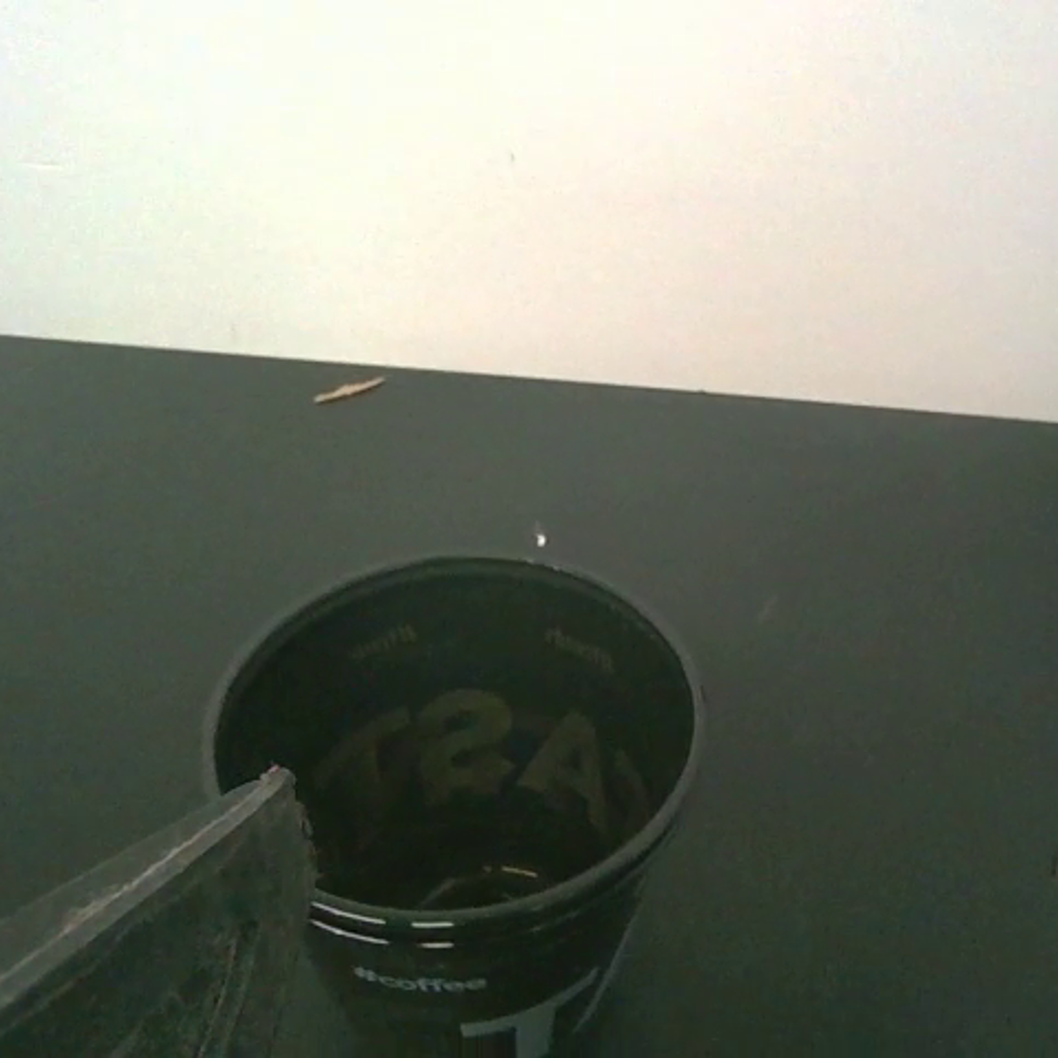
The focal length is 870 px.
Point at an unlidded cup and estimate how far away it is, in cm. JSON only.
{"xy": [483, 726], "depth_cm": 21.1}
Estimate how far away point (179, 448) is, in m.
0.391
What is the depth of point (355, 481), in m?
0.382
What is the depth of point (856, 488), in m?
0.416
